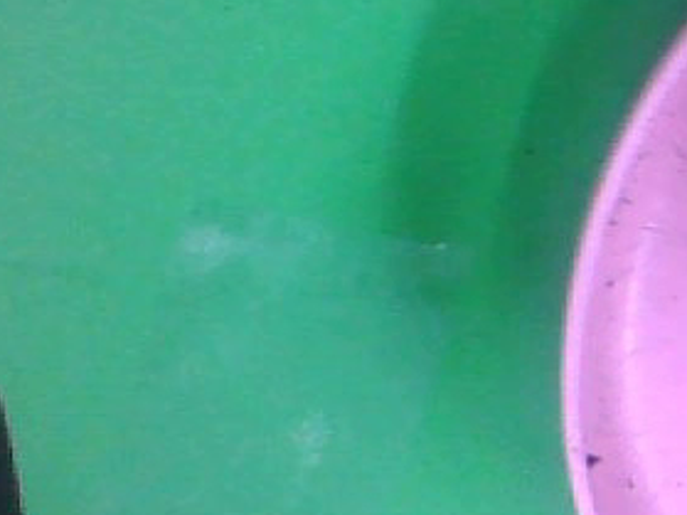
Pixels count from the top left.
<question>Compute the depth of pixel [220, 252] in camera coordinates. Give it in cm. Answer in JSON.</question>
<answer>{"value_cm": 24.6}</answer>
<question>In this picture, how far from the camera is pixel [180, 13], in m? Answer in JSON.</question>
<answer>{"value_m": 0.235}</answer>
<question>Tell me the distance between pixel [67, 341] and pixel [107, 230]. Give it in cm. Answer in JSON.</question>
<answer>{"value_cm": 2.3}</answer>
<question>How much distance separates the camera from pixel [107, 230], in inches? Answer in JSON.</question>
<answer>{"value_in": 9.6}</answer>
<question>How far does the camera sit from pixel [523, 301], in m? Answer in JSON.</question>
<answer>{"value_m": 0.250}</answer>
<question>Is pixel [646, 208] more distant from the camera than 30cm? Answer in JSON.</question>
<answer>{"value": false}</answer>
